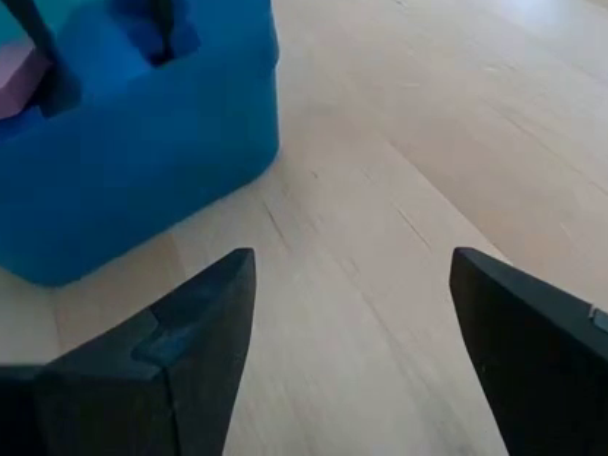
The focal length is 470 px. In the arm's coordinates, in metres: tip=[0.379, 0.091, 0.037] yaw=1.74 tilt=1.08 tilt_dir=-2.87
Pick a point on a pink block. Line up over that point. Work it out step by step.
Pink block: at (0, 84)
Where the gripper would land: (378, 350)
Gap right in the picture ≈ -0.152 m
Gap up in the picture ≈ 0.110 m
Picture right, in the arm's axes = (cos(yaw), sin(yaw)) = (cos(1.74), sin(1.74)) = (-0.168, 0.986)
Picture up, in the arm's axes = (-sin(yaw), cos(yaw)) = (-0.986, -0.168)
Move = gap right × picture right + gap up × picture up = -0.152 × (-0.168, 0.986) + 0.110 × (-0.986, -0.168) = (-0.083, -0.168) m
Goal = tip + move = (0.379, 0.091) + (-0.083, -0.168) = (0.296, -0.077) m
Distance to move = √((-0.083)² + (-0.168)²) = 0.187 m
Lined up before the move (within 0.02 m)? 0.187 ≥ 0.02, so no
